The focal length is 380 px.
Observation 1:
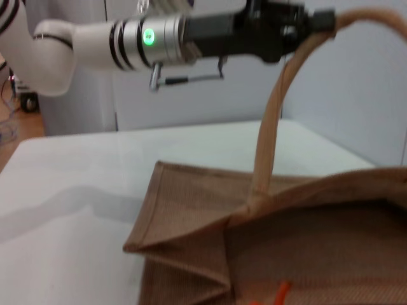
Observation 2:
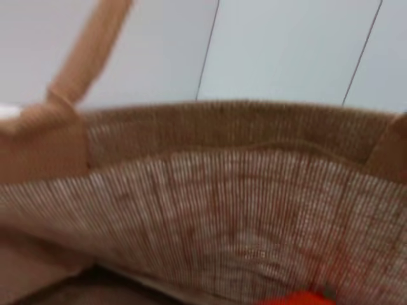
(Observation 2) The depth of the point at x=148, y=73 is 79.2 cm.
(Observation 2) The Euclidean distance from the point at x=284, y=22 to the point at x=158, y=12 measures 24.1 cm.
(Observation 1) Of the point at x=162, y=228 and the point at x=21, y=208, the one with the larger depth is the point at x=21, y=208.
